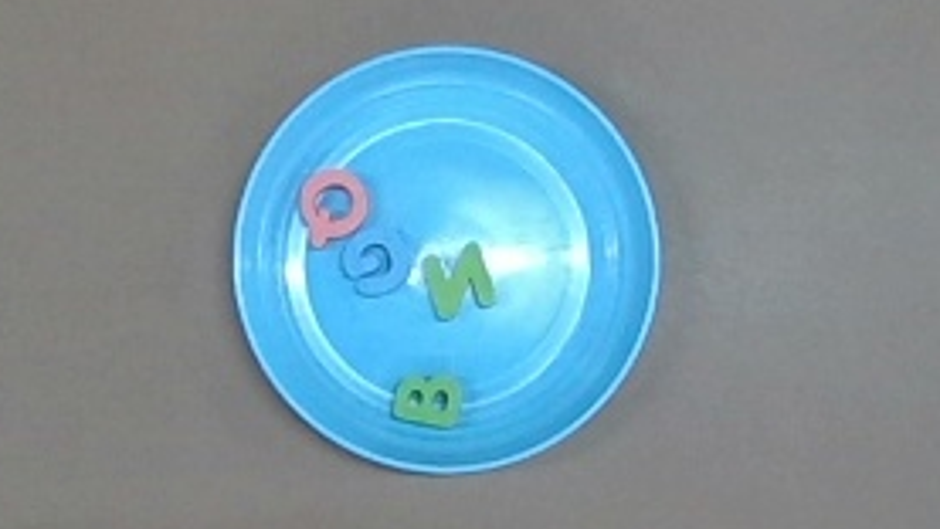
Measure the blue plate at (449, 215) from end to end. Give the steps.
Physical span ≈ 19.8 cm
Endpoints: (446, 49), (446, 473)
Span in the image = 473 - 49 = 424 px
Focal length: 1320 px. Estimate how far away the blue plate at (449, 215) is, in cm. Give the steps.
Distance = focal length · physical span / span in the image = 1320 · 19.8 / 424 = 61.6 cm
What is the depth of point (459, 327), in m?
0.629
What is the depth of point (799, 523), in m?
0.637
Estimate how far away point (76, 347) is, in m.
0.637
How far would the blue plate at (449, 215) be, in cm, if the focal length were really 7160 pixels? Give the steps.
Distance = focal length · physical span / span in the image = 7160 · 19.8 / 424 = 334.4 cm
